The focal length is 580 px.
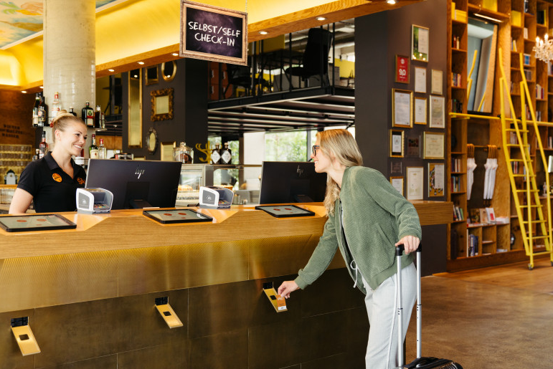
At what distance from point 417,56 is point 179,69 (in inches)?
178

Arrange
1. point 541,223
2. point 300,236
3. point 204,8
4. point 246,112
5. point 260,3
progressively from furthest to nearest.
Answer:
point 246,112, point 541,223, point 260,3, point 204,8, point 300,236

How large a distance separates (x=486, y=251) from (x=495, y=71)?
272cm

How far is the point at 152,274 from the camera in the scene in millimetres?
2541

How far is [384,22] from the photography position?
6826mm

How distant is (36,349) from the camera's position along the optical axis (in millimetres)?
2214

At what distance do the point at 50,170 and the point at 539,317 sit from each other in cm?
442

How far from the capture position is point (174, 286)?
2.62 metres

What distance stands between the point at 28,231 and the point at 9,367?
0.53 metres

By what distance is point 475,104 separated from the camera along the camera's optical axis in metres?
8.65

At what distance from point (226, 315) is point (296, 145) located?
20083mm

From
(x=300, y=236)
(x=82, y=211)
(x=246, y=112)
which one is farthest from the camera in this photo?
(x=246, y=112)

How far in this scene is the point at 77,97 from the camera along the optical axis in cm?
554

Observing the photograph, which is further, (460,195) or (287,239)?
(460,195)

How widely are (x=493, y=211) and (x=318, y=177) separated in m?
5.77

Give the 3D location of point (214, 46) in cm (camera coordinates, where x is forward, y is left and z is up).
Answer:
(495, 52, 117)

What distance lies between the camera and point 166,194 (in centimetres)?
308

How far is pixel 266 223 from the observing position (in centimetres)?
282

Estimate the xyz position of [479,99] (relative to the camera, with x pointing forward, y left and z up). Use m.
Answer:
(8.63, -3.01, 1.27)

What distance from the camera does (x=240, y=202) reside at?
17.7ft

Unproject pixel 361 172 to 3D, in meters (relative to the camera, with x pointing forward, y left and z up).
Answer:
(2.51, -0.37, 0.05)

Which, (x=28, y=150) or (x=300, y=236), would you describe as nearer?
(x=300, y=236)

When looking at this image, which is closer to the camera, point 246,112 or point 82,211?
point 82,211
